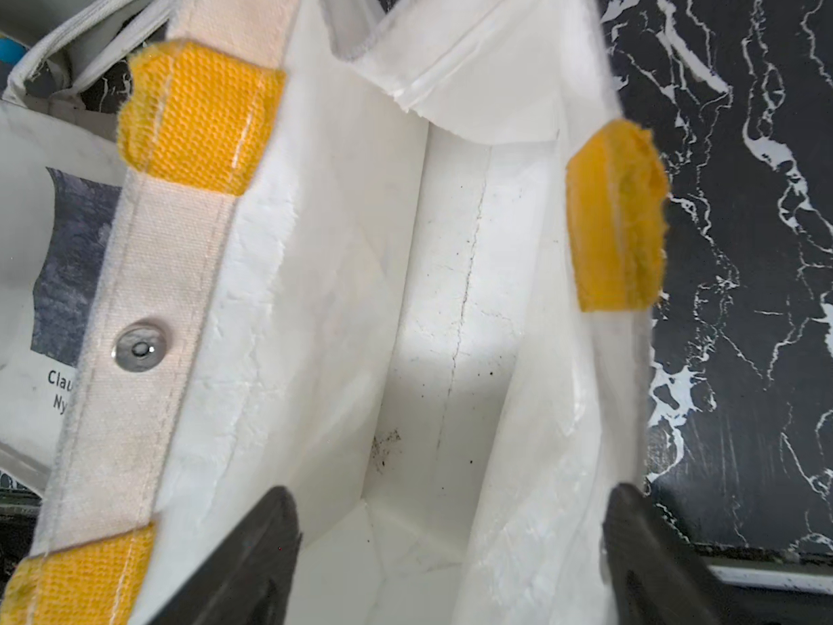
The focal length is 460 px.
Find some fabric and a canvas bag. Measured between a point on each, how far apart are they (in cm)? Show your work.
Fabric: pixel (199, 111), depth ~ 13.2 cm
Canvas bag: pixel (294, 99), depth ~ 15.0 cm
Offset in the image plane ~ 2.3 cm
Depth offset = 15.0 - 13.2 = 1.8 cm
Total distance = sqrt(offset in the image plane**2 + depth offset**2) = sqrt(2.3**2 + 1.8**2) = 2.9 cm
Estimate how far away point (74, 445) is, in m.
0.13
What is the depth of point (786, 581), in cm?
6.4
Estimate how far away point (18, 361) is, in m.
0.43
